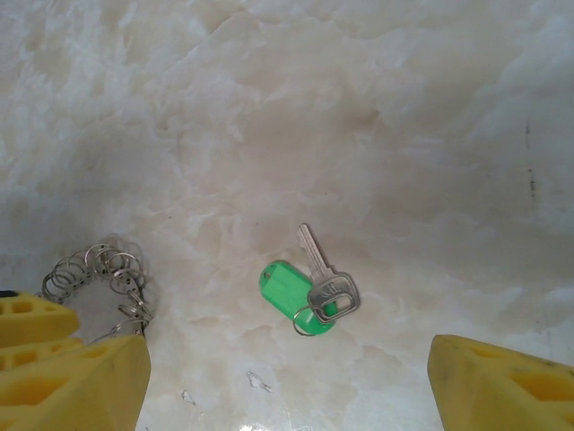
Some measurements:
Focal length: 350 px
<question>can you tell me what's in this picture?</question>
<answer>a silver key lies on a green plastic tag on a pale marbled surface, with a bunch of metal rings to the left and yellow gripper fingers at the bottom corners.</answer>
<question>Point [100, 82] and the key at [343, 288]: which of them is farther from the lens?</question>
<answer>Point [100, 82]</answer>
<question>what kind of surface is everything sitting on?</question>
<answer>a pale, marbled surface</answer>
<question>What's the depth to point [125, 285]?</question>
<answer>253 mm</answer>
